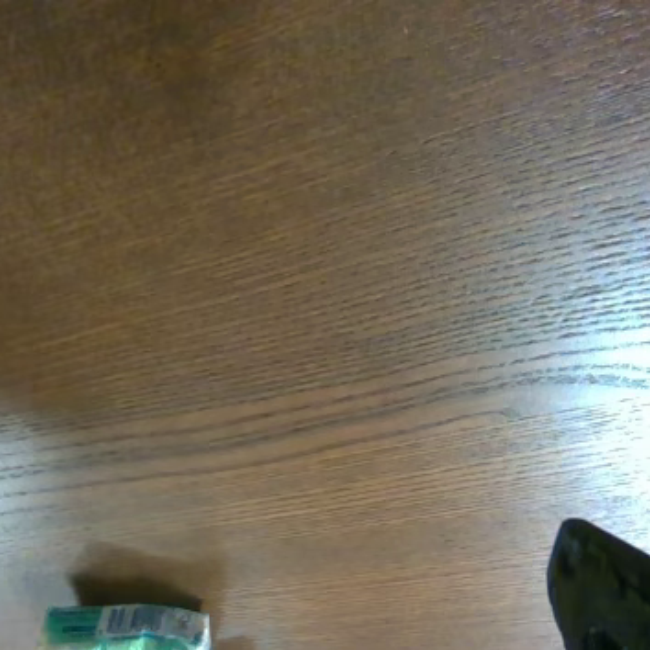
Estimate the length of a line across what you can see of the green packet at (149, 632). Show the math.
Actual span ≈ 7.2 cm
Opposite edges: (43, 632), (208, 632)
Span in the image = 208 - 43 = 165 px
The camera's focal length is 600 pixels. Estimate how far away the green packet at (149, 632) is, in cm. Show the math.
Depth = focal length · actual span / span in the image = 600 · 7.2 / 165 = 26.2 cm
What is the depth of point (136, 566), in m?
0.260
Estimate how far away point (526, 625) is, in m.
0.245
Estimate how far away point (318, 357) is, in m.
0.198
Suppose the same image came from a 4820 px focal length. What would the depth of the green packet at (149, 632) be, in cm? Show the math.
Depth = focal length · actual span / span in the image = 4820 · 7.2 / 165 = 210.3 cm
